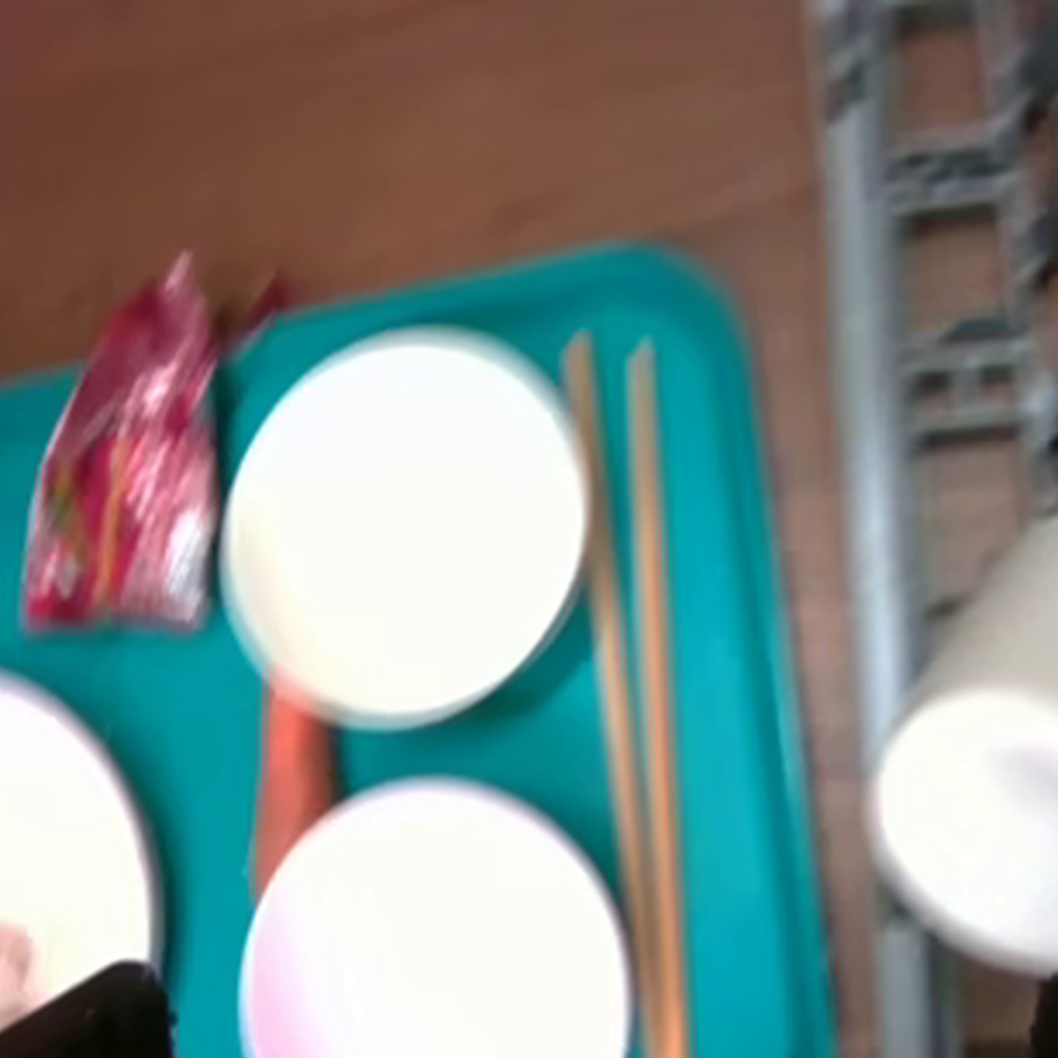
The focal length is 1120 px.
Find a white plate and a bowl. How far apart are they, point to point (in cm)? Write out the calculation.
White plate: pixel (411, 511), depth ≈ 35.6 cm
Bowl: pixel (435, 966), depth ≈ 35.8 cm
Difference in the image plane ≈ 14.6 cm
Depth difference = 35.8 − 35.6 = 0.2 cm
Distance = √(difference in the image plane² + depth difference²) = √(14.6² + 0.2²) = 14.6 cm
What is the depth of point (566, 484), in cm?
33.0
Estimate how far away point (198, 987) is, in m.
0.393
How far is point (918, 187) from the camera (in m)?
0.350
